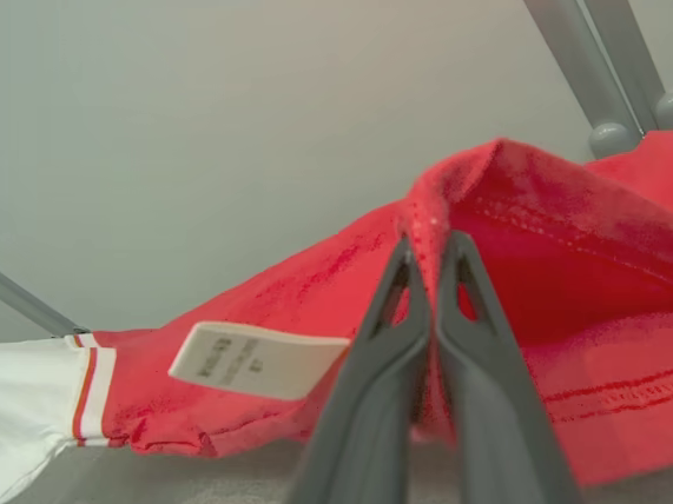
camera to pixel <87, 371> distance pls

335 mm

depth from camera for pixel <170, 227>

827 mm

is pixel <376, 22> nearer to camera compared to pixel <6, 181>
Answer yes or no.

yes

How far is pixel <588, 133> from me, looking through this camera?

536 mm

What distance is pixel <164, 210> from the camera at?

804 mm

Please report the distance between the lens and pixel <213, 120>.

666 mm

